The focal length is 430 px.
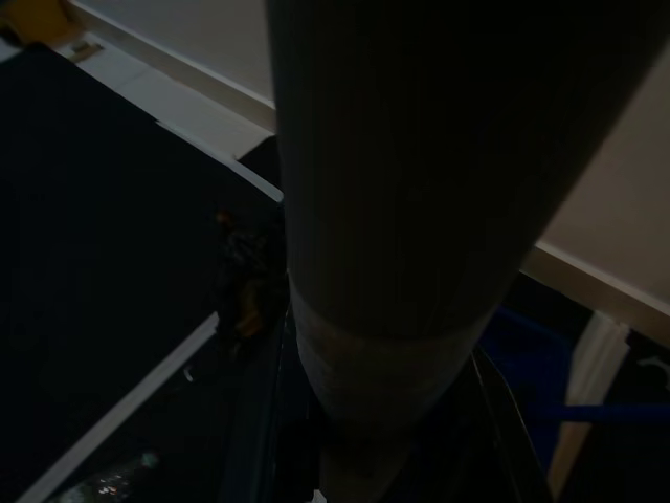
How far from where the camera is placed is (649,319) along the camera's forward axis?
2.446 ft

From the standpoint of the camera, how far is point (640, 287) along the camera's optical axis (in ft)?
2.381

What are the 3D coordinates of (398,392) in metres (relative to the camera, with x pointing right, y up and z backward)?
(0.009, -0.020, -0.060)

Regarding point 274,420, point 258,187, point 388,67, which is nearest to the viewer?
point 388,67

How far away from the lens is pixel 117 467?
0.695m

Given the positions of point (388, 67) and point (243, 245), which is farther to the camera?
point (243, 245)

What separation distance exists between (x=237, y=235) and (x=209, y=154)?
340mm

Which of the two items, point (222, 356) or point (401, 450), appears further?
point (222, 356)

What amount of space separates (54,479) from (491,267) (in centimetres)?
89.0

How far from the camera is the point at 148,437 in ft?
2.387

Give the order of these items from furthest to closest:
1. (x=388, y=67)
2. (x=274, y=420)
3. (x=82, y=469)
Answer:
1. (x=82, y=469)
2. (x=274, y=420)
3. (x=388, y=67)

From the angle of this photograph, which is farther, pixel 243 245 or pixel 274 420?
pixel 243 245

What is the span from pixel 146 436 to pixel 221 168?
1.994 ft

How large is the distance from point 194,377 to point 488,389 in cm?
79.4

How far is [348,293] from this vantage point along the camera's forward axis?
0.178ft

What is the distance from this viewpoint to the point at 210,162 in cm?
104.7

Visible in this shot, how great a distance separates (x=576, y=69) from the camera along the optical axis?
0.037 m

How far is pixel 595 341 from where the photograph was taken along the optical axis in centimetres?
78.2

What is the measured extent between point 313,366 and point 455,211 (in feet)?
0.109

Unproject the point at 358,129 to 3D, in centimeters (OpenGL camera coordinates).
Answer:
(0.2, 1.2, -4.2)

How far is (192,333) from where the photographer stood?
2.702 ft

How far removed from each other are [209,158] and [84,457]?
2.227ft

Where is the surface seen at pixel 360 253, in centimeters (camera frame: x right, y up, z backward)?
(0.3, 0.0, -5.0)
